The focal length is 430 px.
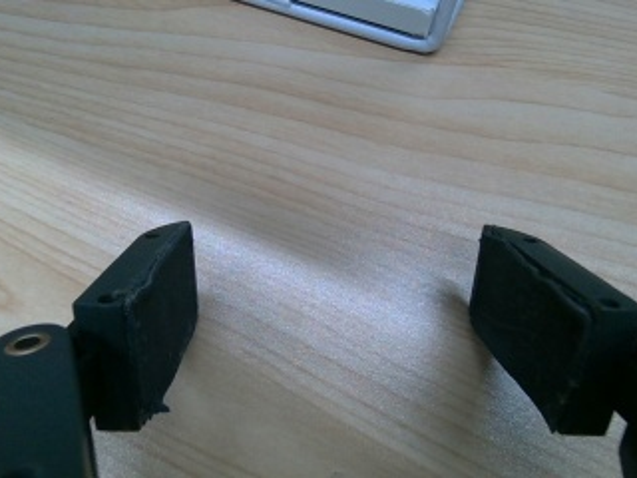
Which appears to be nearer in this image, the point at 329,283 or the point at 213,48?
the point at 329,283

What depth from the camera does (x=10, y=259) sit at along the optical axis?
0.109m

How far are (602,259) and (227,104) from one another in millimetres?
117

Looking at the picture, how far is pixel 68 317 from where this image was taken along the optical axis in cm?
10.3

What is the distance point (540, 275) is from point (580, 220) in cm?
6.3

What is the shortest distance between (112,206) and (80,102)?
43 millimetres

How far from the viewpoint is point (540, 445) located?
9.5cm

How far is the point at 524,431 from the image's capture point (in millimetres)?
96

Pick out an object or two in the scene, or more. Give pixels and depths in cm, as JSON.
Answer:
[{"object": "wooden table", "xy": [307, 130], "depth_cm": 13.4}]

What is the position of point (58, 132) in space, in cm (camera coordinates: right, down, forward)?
(-8.0, -3.3, 12.9)

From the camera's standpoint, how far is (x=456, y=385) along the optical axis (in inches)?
3.94

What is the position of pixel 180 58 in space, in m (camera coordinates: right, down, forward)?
(-0.048, -0.062, 0.146)

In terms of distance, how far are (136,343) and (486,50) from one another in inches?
5.88

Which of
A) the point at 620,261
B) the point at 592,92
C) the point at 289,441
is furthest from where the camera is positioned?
the point at 592,92

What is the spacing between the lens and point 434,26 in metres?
0.142

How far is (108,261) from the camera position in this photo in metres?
0.110

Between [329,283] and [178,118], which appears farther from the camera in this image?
[178,118]

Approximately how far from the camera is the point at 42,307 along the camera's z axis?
0.104 m
